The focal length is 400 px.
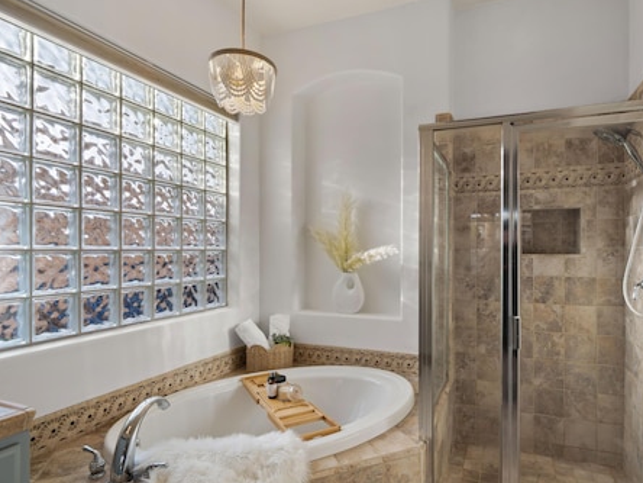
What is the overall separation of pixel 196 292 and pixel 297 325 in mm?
725

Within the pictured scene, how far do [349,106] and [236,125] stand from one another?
807 mm

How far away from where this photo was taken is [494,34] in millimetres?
2499

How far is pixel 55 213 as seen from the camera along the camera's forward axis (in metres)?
1.86

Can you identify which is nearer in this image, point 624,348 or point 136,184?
point 624,348

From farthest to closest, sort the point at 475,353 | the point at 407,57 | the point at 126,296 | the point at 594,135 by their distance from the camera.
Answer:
the point at 407,57
the point at 126,296
the point at 475,353
the point at 594,135

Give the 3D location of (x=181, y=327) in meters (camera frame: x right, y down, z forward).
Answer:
(-0.78, 0.49, 2.35)

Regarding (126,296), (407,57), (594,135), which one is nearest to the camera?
(594,135)

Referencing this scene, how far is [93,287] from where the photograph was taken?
2.00 m

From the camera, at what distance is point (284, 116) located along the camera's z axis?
116 inches

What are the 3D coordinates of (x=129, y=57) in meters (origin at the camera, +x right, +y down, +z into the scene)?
(-0.94, -0.91, 2.08)

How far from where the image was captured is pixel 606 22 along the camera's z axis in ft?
7.29

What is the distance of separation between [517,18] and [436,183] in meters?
1.49

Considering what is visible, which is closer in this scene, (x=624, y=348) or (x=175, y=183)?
(x=624, y=348)

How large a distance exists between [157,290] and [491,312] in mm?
1780

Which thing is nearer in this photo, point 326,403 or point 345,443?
point 345,443

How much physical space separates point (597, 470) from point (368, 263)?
1611 millimetres

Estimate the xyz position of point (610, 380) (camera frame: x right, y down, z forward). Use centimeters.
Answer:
(126, 60, 161)

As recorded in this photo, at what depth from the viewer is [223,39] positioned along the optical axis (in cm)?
262

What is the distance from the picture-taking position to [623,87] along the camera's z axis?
2194 millimetres

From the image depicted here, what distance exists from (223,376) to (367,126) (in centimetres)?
192

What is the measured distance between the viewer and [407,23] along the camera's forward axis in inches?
100

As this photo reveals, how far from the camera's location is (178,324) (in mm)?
2333
